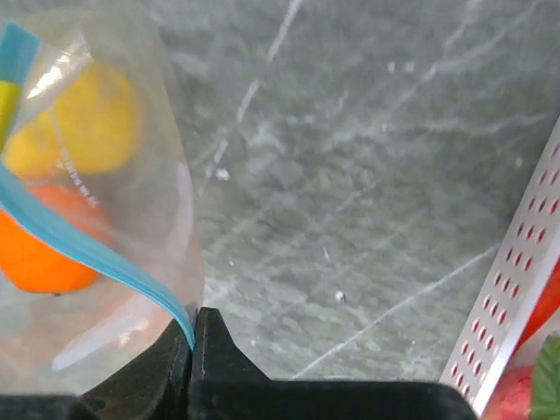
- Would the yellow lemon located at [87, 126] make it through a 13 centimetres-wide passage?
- Yes
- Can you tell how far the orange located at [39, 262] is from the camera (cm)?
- 30.7 centimetres
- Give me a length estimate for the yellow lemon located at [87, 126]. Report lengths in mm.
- 92 millimetres
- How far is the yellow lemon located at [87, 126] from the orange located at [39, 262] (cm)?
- 9.6 centimetres
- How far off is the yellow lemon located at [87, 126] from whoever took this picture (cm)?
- 31.7 centimetres
